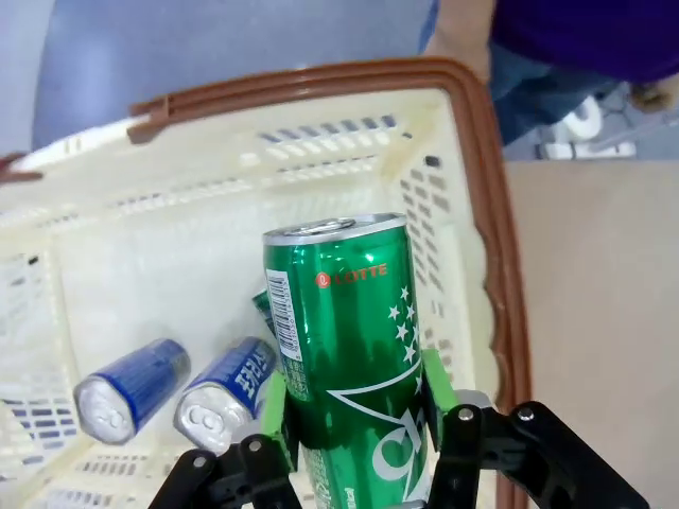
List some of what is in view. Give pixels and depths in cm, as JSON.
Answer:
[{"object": "basket floor", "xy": [150, 285], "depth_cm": 33.9}, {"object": "green can", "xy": [354, 351], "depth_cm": 10.6}]

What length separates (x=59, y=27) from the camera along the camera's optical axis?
116.7 cm

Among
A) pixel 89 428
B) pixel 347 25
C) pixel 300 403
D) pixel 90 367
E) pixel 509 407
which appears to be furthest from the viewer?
pixel 347 25

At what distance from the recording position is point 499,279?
0.150 m

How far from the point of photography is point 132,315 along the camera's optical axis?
0.338 m

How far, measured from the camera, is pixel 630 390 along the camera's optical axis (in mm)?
362

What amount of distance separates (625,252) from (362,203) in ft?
1.026

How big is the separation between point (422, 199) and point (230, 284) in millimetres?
193

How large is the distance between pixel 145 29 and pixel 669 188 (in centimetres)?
167.4

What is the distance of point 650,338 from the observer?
362mm

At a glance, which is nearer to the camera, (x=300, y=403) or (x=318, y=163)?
(x=300, y=403)

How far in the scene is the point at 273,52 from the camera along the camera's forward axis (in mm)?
1218

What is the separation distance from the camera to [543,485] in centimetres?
8.2

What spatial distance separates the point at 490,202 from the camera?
0.150m

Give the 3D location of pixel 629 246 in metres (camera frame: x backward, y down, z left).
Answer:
(-0.359, -0.017, -0.337)

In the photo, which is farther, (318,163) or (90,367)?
(90,367)

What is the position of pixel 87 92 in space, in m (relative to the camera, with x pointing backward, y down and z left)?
(-1.193, -0.668, 1.005)

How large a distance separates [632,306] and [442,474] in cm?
42.8
